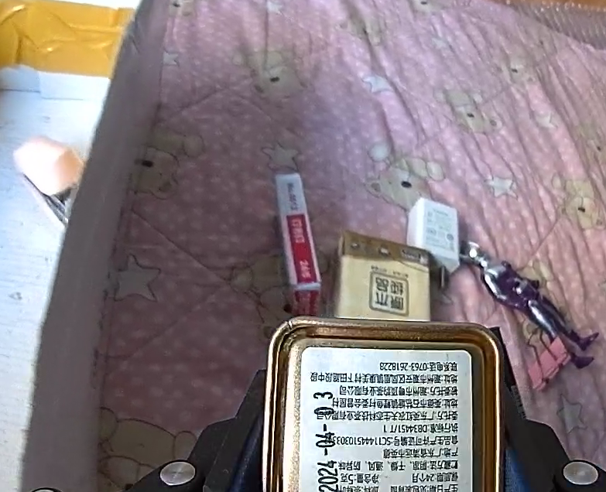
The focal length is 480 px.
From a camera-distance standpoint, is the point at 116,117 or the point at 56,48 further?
the point at 56,48

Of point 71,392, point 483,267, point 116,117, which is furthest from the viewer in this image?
point 483,267

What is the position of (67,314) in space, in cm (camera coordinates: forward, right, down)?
(12.9, -7.1, 2.0)

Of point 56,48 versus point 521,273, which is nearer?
point 56,48

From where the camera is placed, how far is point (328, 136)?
1.092 ft

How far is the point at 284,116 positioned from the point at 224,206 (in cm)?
9.2

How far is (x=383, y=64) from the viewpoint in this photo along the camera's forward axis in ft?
1.308

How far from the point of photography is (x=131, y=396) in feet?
0.702

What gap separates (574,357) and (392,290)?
0.438ft

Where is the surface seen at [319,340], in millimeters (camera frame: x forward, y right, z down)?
(90, 3, 18)

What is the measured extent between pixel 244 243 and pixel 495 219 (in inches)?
7.34

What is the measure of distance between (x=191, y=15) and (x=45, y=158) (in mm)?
215

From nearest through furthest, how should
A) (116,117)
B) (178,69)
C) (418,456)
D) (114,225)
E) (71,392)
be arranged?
(418,456) < (71,392) < (116,117) < (114,225) < (178,69)

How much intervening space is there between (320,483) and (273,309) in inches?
6.99

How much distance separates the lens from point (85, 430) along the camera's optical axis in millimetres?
164

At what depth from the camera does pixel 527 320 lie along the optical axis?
0.293 m

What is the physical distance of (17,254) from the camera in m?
0.233

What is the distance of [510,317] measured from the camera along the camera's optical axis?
0.948 ft

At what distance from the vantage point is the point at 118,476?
0.192 metres

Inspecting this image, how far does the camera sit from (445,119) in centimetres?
38.0

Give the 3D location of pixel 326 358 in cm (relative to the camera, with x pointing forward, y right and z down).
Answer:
(8.9, 0.4, 2.1)

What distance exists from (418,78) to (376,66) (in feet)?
0.133

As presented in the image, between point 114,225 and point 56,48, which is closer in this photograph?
point 114,225
